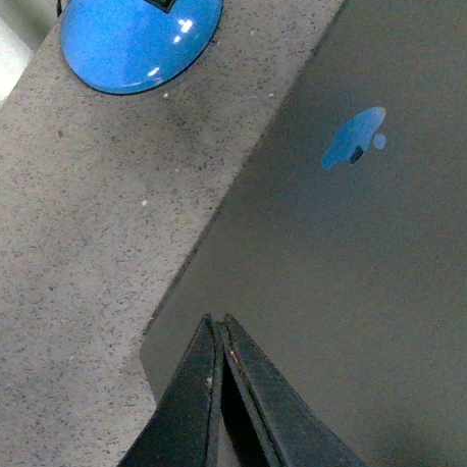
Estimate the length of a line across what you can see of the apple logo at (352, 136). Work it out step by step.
Real size: about 2.4 cm
Opposite edges: (345, 121), (362, 154)
Size in the image = sqrt((362 - 345)^2 + (154 - 121)^2) = 37 px
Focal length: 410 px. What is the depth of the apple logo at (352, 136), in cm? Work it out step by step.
Depth = focal length * real size / size in the image = 410 * 2.4 / 37 = 26.6 cm
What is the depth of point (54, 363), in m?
0.29
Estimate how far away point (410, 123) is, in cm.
24.4
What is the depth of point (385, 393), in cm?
21.6
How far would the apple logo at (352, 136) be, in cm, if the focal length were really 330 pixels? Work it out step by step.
Depth = focal length * real size / size in the image = 330 * 2.4 / 37 = 21.4 cm
